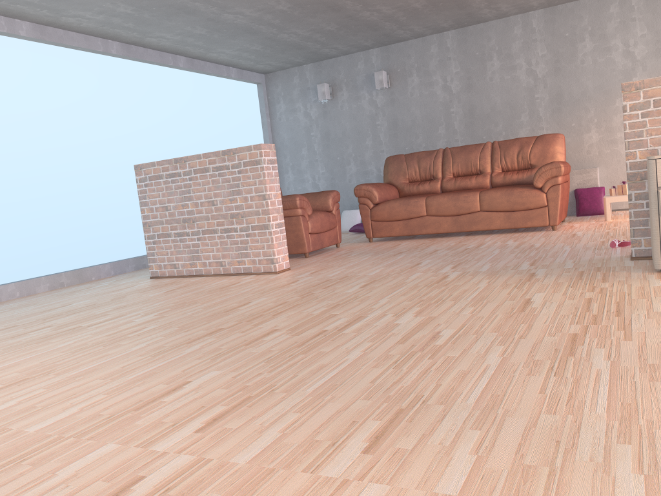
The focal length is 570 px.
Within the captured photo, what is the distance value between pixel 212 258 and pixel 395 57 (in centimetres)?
426

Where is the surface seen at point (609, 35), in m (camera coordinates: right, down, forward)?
(3.18, -2.43, 6.53)

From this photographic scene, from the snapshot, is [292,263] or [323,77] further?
[323,77]

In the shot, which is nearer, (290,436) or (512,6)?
(290,436)

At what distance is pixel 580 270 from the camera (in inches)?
132

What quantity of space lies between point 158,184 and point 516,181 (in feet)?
12.0

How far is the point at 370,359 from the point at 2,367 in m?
1.72

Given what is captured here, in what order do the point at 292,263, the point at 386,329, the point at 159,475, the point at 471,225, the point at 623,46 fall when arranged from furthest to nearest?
the point at 623,46, the point at 471,225, the point at 292,263, the point at 386,329, the point at 159,475

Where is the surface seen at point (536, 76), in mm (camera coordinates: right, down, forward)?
(2493, -2079, 6943)

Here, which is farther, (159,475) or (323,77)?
(323,77)

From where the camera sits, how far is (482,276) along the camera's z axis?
3.50 m

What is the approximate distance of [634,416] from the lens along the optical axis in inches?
55.0

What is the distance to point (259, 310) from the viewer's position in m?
3.23

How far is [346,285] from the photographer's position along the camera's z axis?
3.76 m

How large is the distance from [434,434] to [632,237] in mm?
2618

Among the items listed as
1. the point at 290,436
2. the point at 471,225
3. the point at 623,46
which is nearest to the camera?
the point at 290,436

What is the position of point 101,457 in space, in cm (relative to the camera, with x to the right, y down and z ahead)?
(-60, 55, 151)

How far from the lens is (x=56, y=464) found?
4.92ft

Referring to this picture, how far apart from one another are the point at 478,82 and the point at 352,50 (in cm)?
176

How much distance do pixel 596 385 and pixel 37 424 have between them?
5.57 feet

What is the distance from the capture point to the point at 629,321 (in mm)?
2200

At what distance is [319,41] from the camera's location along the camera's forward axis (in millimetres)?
7136

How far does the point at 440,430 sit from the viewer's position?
1.44m
